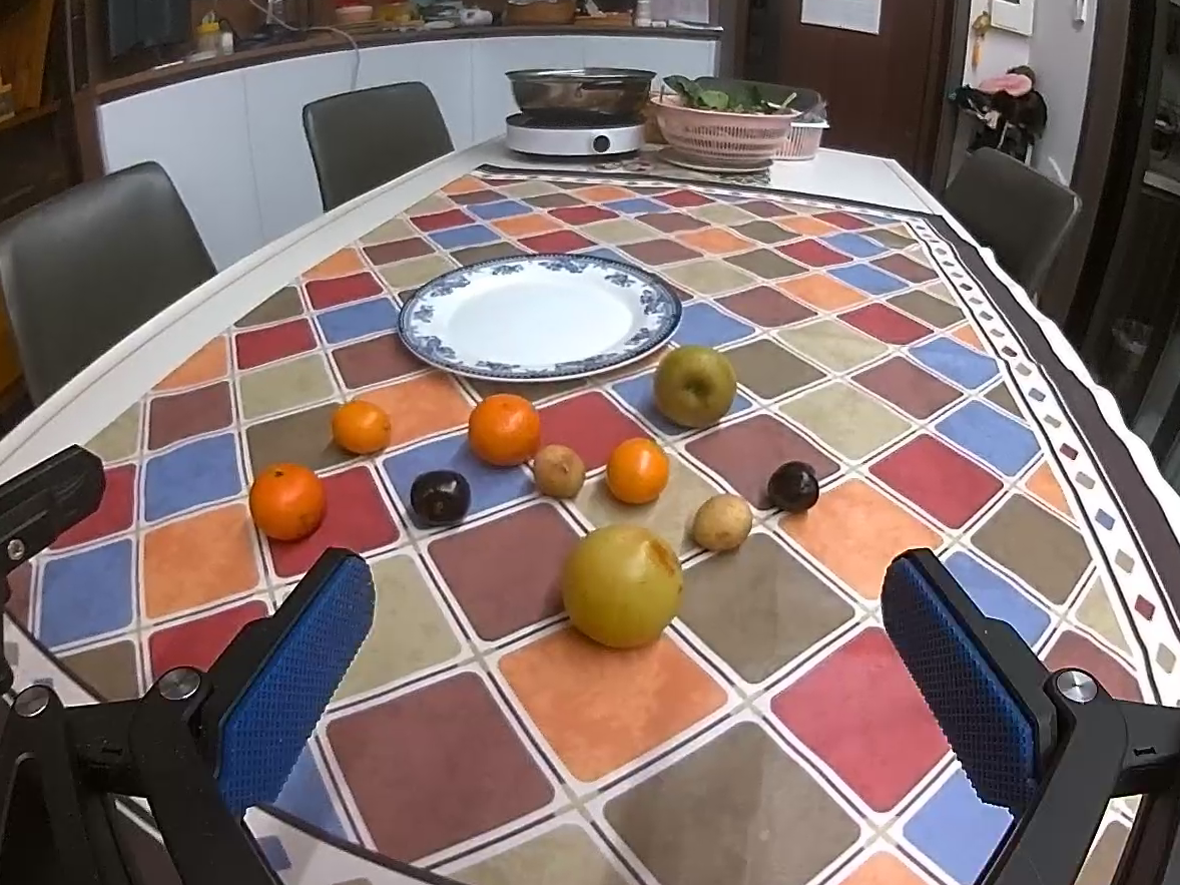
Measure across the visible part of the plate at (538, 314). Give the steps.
True size ≈ 21.5 cm
Edges: (400, 318), (679, 318)
Size in the image = 679 - 400 = 279 px
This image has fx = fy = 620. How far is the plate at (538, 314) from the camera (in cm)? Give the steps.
Depth = focal length * true size / size in the image = 620 * 21.5 / 279 = 47.8 cm
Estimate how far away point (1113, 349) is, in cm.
159.3
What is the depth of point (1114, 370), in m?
1.574
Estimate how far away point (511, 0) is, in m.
2.068
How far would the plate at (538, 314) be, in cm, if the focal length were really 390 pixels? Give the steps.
Depth = focal length * true size / size in the image = 390 * 21.5 / 279 = 30.1 cm
